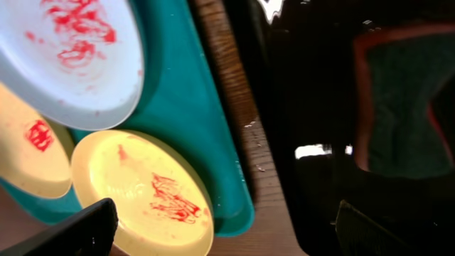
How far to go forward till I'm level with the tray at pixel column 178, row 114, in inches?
Close to 5.0 inches.
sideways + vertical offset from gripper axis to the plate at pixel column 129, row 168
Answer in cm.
Go 11.2 centimeters to the left and 8.1 centimeters down.
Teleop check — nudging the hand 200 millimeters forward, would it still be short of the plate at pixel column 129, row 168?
Nope.
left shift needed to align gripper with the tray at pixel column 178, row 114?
Yep.
